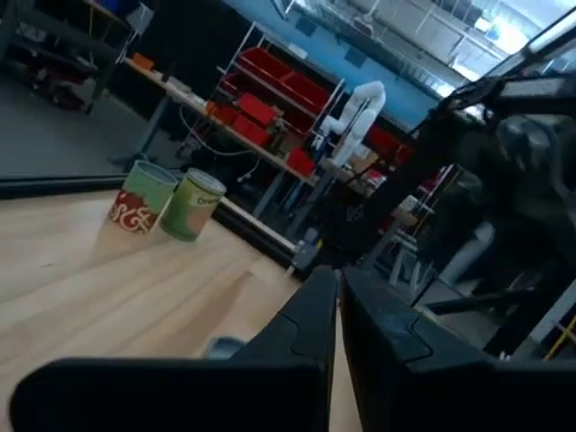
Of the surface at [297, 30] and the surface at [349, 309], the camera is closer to the surface at [349, 309].
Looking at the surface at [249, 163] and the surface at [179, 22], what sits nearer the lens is the surface at [249, 163].
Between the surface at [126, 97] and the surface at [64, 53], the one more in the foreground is the surface at [64, 53].
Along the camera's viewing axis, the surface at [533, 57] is 247 centimeters out.
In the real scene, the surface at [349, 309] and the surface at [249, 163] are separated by 351 centimeters, point to point.
